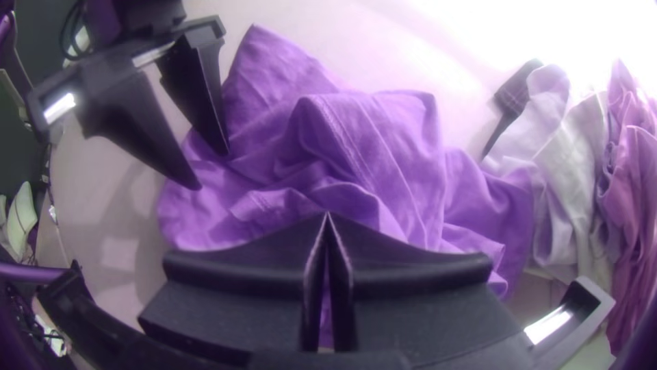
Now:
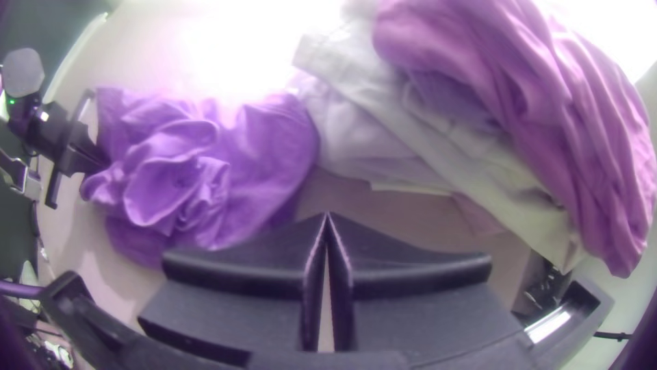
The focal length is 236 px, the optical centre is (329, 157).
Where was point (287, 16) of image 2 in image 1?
[459, 47]
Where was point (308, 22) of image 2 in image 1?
[481, 66]
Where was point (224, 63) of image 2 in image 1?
[393, 77]
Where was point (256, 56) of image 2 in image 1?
[434, 86]
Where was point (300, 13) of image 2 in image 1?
[471, 49]
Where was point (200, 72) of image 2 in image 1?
[359, 76]
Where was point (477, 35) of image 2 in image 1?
out of view
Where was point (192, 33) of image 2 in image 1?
[335, 13]
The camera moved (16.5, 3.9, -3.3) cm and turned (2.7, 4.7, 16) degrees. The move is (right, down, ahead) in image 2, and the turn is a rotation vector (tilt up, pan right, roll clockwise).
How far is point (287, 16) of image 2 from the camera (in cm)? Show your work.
In image 1: (459, 47)
Lens distortion: too large to triangulate
Depth by eye ≈ 29.9 cm
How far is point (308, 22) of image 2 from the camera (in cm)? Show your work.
In image 1: (481, 66)
Lens distortion: too large to triangulate
Depth by eye ≈ 29.1 cm
